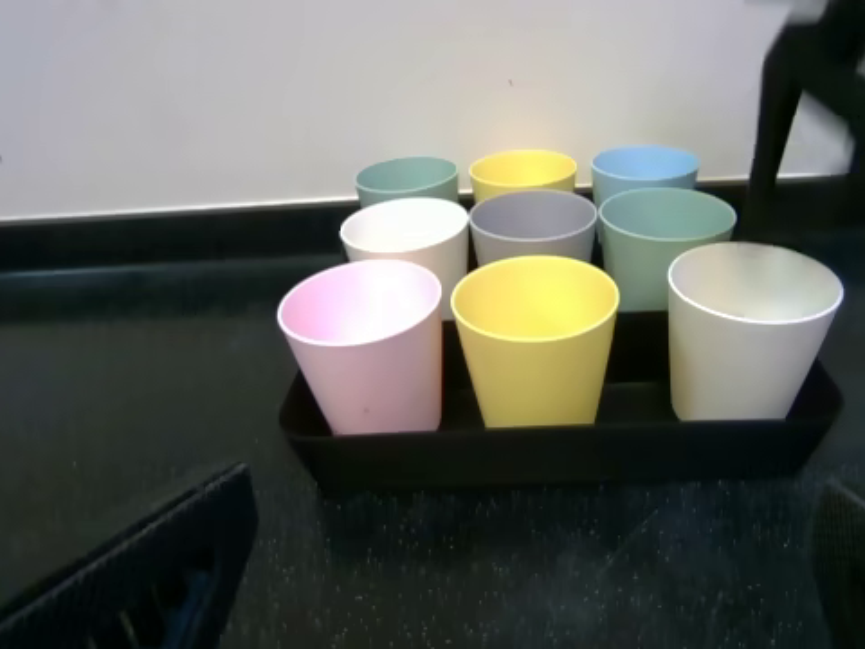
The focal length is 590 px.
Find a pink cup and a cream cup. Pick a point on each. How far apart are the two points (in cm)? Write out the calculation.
Pink cup: pixel (364, 343), depth ≈ 24.9 cm
Cream cup: pixel (752, 329), depth ≈ 24.9 cm
Gap across the image ≈ 16.6 cm
Depth gap = 24.9 - 24.9 = 0.0 cm
Total distance = √(gap across the image² + depth gap²) = √(16.6² + 0.0²) = 16.6 cm
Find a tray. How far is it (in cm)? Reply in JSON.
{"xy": [550, 458], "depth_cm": 27.6}
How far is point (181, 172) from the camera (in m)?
0.507
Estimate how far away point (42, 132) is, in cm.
49.0
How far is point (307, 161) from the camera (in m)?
0.502
